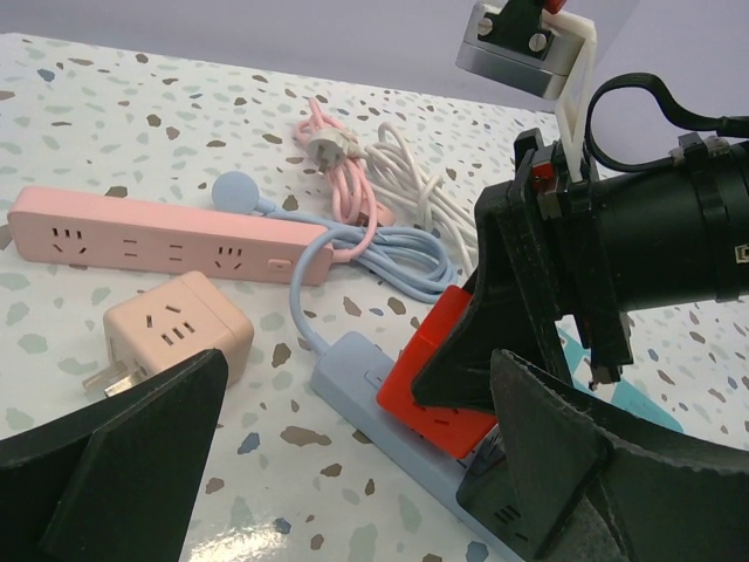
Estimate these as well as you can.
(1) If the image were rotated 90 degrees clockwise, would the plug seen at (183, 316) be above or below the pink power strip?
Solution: below
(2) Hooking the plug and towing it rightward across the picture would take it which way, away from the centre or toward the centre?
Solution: toward the centre
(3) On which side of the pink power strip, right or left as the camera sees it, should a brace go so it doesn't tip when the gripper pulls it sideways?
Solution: right
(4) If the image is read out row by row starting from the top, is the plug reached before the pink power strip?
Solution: no
